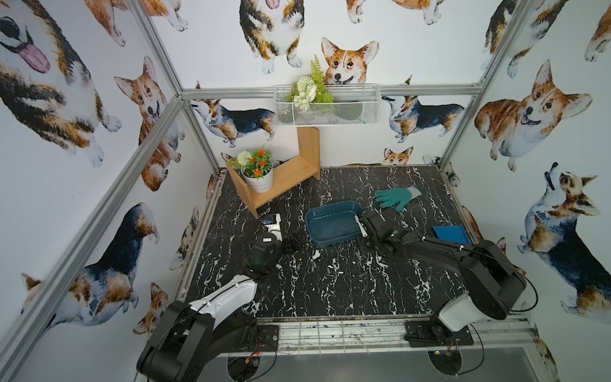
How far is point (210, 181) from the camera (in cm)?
122.0
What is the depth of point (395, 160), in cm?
126.7
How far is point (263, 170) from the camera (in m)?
0.948
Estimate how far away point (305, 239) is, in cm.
98.1
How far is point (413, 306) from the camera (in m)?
0.818
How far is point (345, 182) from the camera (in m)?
1.187
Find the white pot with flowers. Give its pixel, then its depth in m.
(256, 166), 0.943 m
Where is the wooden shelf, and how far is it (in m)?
(291, 172), 1.162 m
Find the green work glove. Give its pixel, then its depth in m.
(401, 197), 1.101 m
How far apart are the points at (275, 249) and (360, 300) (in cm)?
37.2
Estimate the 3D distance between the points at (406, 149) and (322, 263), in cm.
71.5
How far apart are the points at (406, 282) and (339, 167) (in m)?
0.639
